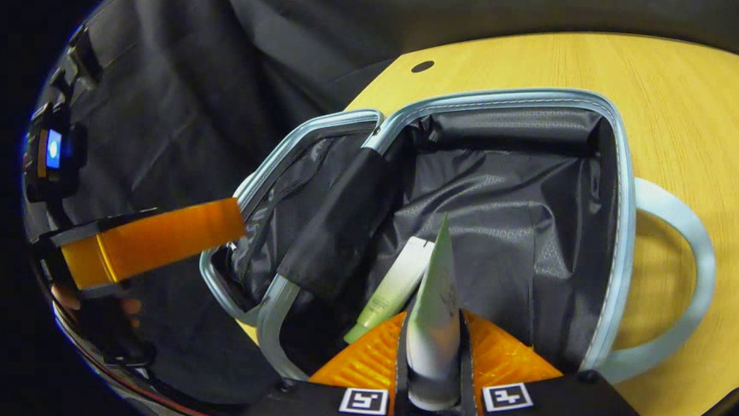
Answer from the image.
Query: How far is it from the green-and-white tube @ [392, 289] over to the point at [352, 34]? [centimetres] No need to be exact. Don't use digits.
Result: sixty-nine centimetres
Query: Judging from the image, how far is the point at [432, 91] from the point at [258, 20]? [centimetres] No need to be exact. Don't use digits.
Result: sixty-three centimetres
Query: How far back from the lens is the point at [202, 196]? [centimetres] No need to be exact. Don't use digits.
Result: eighty-four centimetres
Query: Is the point at [574, 14] or is the green-and-white tube @ [392, 289] the farther one from the camera?
Result: the point at [574, 14]
